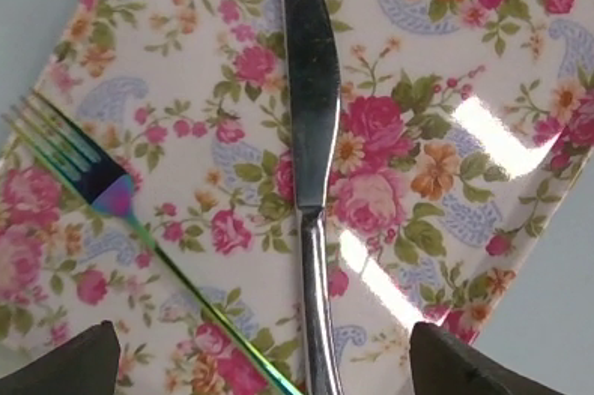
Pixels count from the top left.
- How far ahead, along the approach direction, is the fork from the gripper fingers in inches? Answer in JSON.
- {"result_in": 4.9}
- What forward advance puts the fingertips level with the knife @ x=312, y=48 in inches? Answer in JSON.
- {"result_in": 5.8}
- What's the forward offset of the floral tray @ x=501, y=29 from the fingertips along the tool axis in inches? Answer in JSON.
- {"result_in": 6.2}
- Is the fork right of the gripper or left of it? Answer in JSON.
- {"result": "left"}
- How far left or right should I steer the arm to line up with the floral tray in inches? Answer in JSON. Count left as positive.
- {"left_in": -4.0}
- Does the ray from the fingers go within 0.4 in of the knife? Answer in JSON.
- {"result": false}
